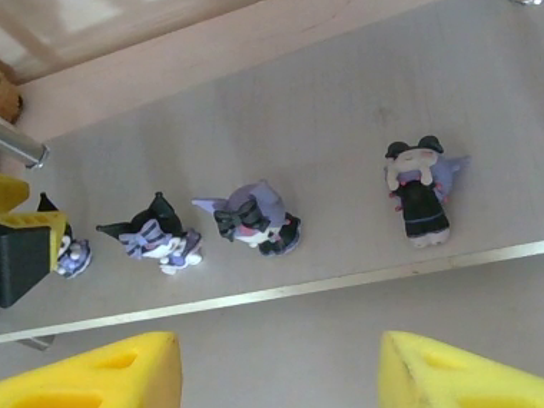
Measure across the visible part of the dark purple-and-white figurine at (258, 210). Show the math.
True size ≈ 3.8 cm
Edges: (227, 238), (277, 195)
Size in pixels = √((277 - 227)² + (238 - 195)²) = 66 px
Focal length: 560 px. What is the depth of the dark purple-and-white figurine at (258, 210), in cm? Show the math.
Depth = focal length × true size / size in pixels = 560 × 3.8 / 66 = 32.2 cm
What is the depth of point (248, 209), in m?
0.319
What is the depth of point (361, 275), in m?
0.327
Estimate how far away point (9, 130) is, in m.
0.524
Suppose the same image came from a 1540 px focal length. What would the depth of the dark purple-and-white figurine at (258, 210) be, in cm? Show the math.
Depth = focal length × true size / size in pixels = 1540 × 3.8 / 66 = 88.7 cm
